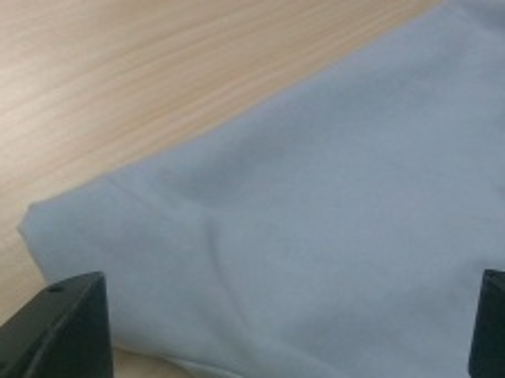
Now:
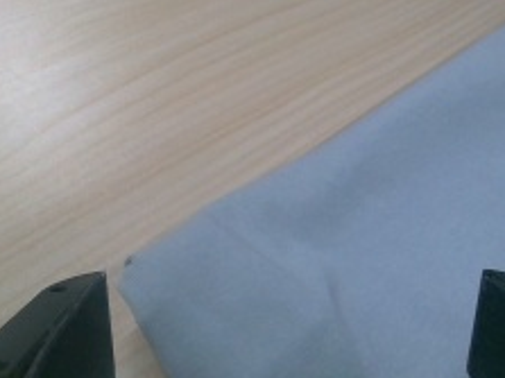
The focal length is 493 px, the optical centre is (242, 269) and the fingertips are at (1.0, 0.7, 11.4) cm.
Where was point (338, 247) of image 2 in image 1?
[225, 204]
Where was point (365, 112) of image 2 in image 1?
[267, 99]
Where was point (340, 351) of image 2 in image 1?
[210, 275]
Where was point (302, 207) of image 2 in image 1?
[192, 171]
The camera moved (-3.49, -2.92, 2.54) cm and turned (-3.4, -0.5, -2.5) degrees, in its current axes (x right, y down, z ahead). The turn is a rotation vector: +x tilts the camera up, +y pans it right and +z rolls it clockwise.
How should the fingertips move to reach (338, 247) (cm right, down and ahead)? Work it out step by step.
In image 1: (225, 204)
Lens distortion: small
With the camera's turn undone = (225, 204) rotated by (3.4, 0.5, 2.5) degrees = (233, 173)
Shift in x = 233 - 338 = -105 px
Pixels from centre = 233 - 242 = -9 px
Depth = (focal length * move right - pixels from centre * move ahead) / shift = (493 * (-3.49) - (-9) * 2.54) / (-105) = (-1720.57 - (-22.86)) / (-105) = -1697.71 / (-105) = 16.2 cm
Right of the camera = (x - centre x) * depth / focal length = (338 - 242) * 16.2 / 493 = 3.2 cm
Down from the camera = (y - centre y) * depth / focal length = (247 - 269) * 16.2 / 493 = -0.7 cm
From the fingertips = (right, down, depth) - fingertips = (3.2, -0.7, 16.2) - (1.0, 0.7, 11.4) = (2.2, -1.4, 4.8) cm
Between the fingers? no
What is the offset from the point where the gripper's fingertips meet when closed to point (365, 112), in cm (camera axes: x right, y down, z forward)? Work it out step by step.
In image 1: (267, 99)
Lens distortion: small
With the camera's turn undone = (267, 99) rotated by (3.4, 0.5, 2.5) degrees = (280, 67)
Shift in x = 280 - 365 = -85 px
Pixels from centre = 280 - 242 = 38 px
Depth = (focal length * move right - pixels from centre * move ahead) / shift = (493 * (-3.49) - 38 * 2.54) / (-85) = (-1720.57 - 96.52) / (-85) = -1817.09 / (-85) = 21.4 cm
Right of the camera = (x - centre x) * depth / focal length = (365 - 242) * 21.4 / 493 = 5.3 cm
Down from the camera = (y - centre y) * depth / focal length = (112 - 269) * 21.4 / 493 = -6.8 cm
From the fingertips = (right, down, depth) - fingertips = (5.3, -6.8, 21.4) - (1.0, 0.7, 11.4) = (4.3, -7.5, 10.0) cm
Between the fingers? no
